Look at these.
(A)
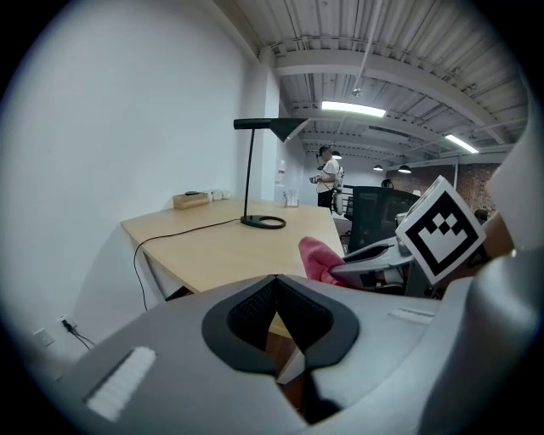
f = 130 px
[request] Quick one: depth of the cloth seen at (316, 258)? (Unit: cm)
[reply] around 20 cm
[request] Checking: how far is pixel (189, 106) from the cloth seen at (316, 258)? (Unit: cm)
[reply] around 122 cm
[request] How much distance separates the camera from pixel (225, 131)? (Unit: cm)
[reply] around 112 cm
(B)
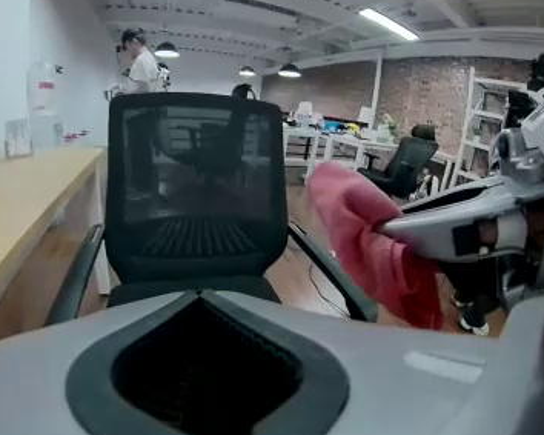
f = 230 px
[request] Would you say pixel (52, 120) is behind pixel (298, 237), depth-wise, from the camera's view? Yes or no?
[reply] yes
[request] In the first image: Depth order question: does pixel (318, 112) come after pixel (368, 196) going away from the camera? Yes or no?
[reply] yes
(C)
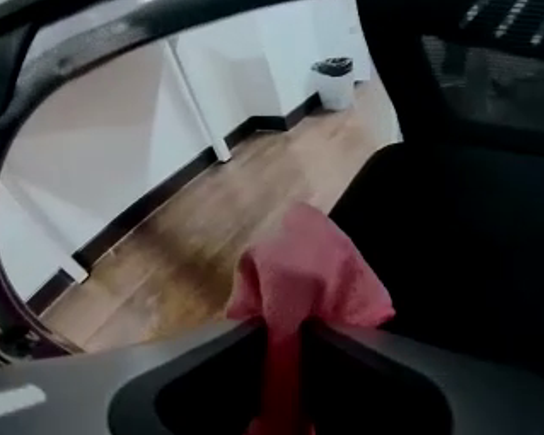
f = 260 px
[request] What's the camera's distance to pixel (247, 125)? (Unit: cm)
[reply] around 154 cm
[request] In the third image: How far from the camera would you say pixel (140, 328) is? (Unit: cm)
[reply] around 75 cm
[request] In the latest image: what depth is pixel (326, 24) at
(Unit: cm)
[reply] around 142 cm
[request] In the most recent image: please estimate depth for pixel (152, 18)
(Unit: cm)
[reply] around 9 cm
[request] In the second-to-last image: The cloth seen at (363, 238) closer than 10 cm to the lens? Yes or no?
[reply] no
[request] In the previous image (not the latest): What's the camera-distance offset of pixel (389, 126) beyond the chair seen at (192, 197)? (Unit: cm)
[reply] around 236 cm
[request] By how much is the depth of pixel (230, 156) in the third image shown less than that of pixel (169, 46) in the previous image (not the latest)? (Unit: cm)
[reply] 186 cm
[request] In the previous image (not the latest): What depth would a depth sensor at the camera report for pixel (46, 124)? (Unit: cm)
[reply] around 120 cm
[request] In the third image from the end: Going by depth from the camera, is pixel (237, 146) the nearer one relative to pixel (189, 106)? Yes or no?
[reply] no
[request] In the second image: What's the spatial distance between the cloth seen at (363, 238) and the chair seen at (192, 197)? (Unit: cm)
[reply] around 47 cm
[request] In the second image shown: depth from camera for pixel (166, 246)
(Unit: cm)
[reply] around 56 cm
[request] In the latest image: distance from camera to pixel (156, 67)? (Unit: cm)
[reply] around 100 cm
